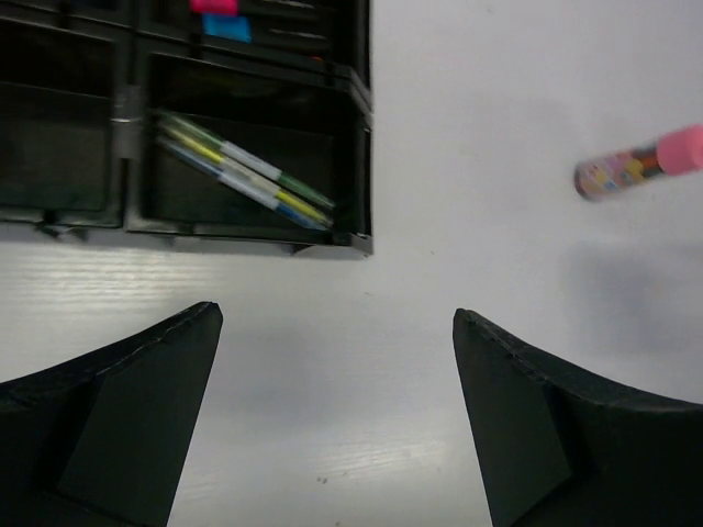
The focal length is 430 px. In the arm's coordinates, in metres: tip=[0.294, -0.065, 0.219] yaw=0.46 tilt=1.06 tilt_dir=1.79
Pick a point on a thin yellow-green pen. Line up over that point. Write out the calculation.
Thin yellow-green pen: pixel (221, 159)
Where the gripper would land: (240, 318)
Offset right in the picture ≈ -0.022 m
Offset up in the picture ≈ 0.122 m
Picture right, in the arm's axes = (cos(yaw), sin(yaw)) = (cos(0.46), sin(0.46)) = (0.896, 0.444)
Picture up, in the arm's axes = (-sin(yaw), cos(yaw)) = (-0.444, 0.896)
Move = offset right × picture right + offset up × picture up = -0.022 × (0.896, 0.444) + 0.122 × (-0.444, 0.896) = (-0.074, 0.100) m
Target = tip + move = (0.294, -0.065) + (-0.074, 0.100) = (0.220, 0.035) m
Length of the move = √((-0.074)² + 0.100²) = 0.124 m
Lined up before moving (within 0.02 m)? 0.124 ≥ 0.02, so no
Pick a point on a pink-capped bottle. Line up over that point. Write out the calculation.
Pink-capped bottle: pixel (601, 176)
Where the gripper would land: (240, 318)
Offset right in the picture ≈ 0.367 m
Offset up in the picture ≈ 0.155 m
Picture right, in the arm's axes = (cos(yaw), sin(yaw)) = (cos(0.46), sin(0.46)) = (0.896, 0.444)
Picture up, in the arm's axes = (-sin(yaw), cos(yaw)) = (-0.444, 0.896)
Move = offset right × picture right + offset up × picture up = 0.367 × (0.896, 0.444) + 0.155 × (-0.444, 0.896) = (0.260, 0.302) m
Target = tip + move = (0.294, -0.065) + (0.260, 0.302) = (0.554, 0.237) m
Length of the move = √(0.260² + 0.302²) = 0.399 m
Lined up before moving (within 0.02 m)? 0.399 ≥ 0.02, so no
